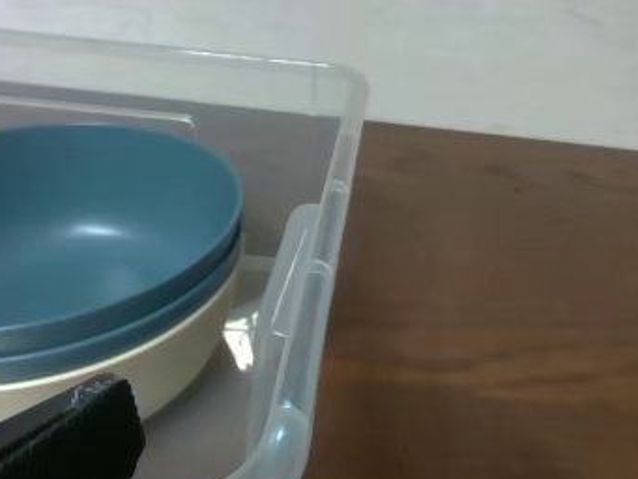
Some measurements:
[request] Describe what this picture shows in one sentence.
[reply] A stack of blue and cream bowls sits in a clear bin on a brown wooden surface, with a dark gripper finger at the lower left.
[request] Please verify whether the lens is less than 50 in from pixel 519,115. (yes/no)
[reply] yes
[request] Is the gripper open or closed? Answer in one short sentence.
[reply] I can't tell, because only one part of the gripper is in view.
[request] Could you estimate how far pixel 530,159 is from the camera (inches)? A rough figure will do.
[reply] around 22 in
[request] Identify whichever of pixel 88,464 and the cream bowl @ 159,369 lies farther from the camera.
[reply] the cream bowl @ 159,369
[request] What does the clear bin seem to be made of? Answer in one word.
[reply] Plastic
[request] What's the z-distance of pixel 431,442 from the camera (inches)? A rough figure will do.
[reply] around 12 in
